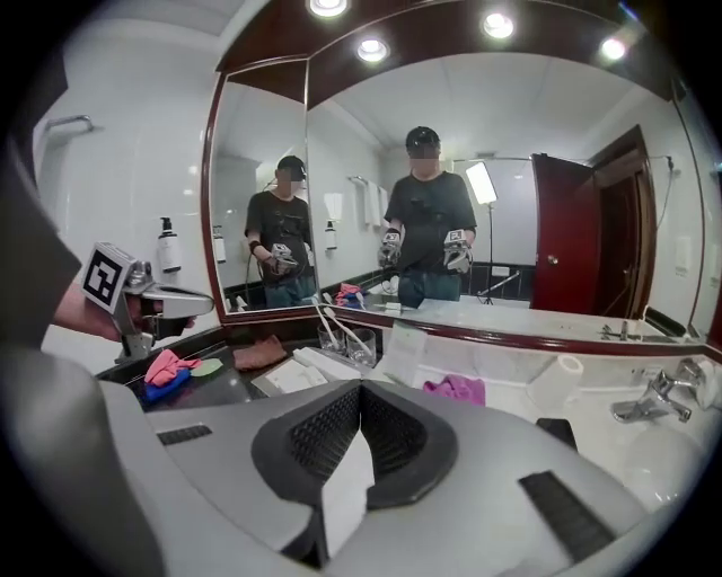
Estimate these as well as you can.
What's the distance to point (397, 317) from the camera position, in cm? 43.5 cm
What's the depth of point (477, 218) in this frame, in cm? 166.3 cm
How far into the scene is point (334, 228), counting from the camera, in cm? 93.8 cm
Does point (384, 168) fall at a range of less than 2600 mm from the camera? yep
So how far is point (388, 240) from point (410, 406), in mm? 845 mm
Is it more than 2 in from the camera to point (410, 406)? yep
